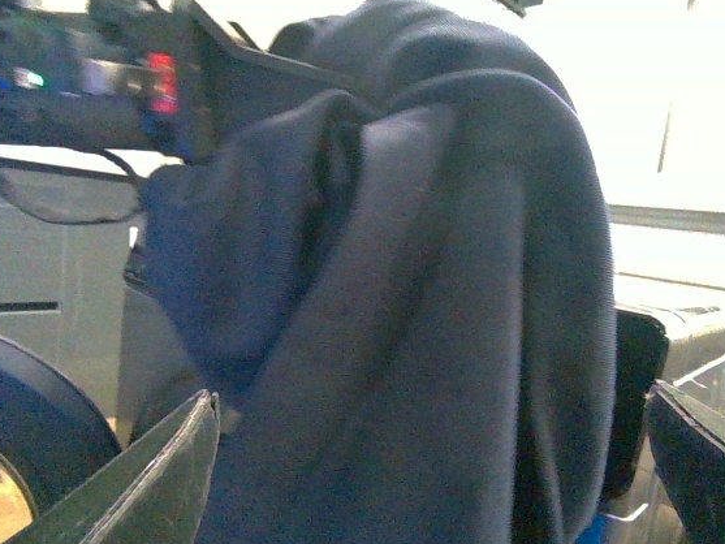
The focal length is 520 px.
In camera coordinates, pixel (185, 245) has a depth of 17 centimetres.
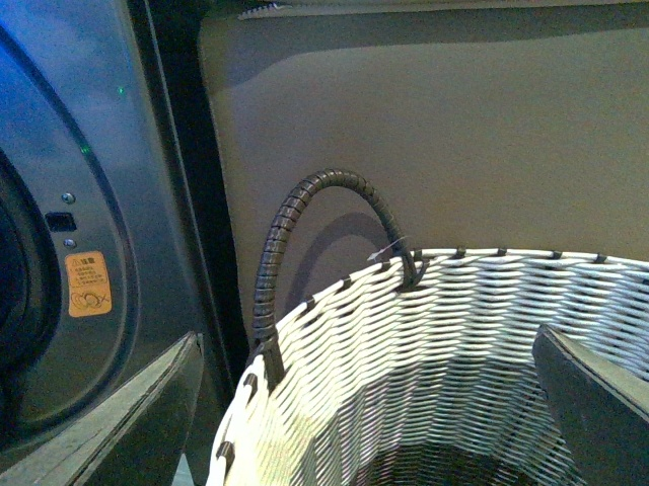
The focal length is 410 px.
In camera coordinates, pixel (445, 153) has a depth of 29 centimetres.
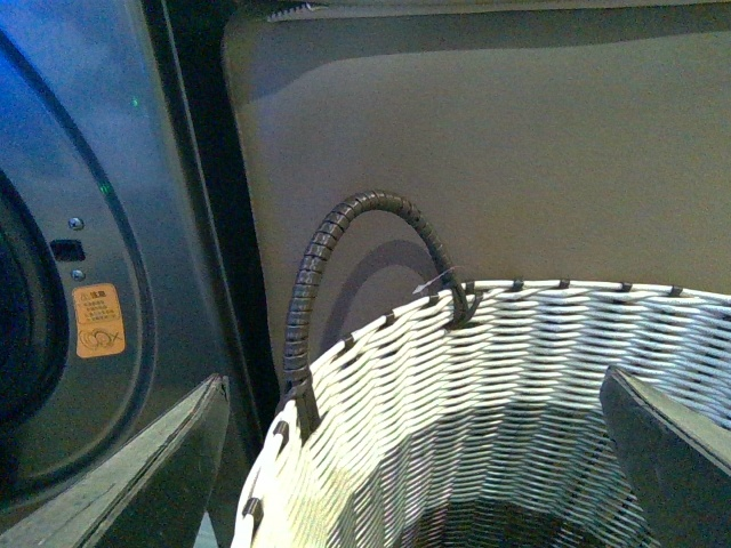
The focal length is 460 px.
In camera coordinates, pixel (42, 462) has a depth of 39 centimetres.
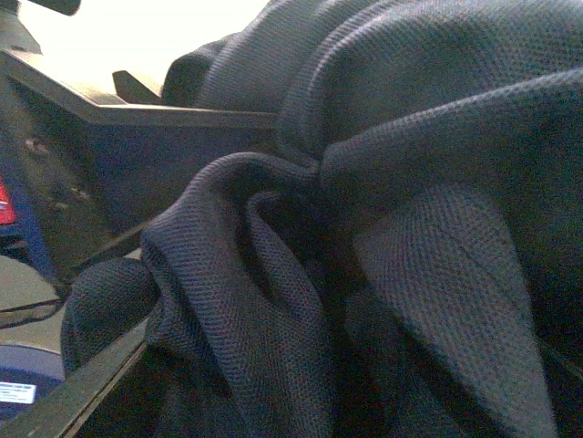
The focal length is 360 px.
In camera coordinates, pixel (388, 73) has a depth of 6 centimetres.
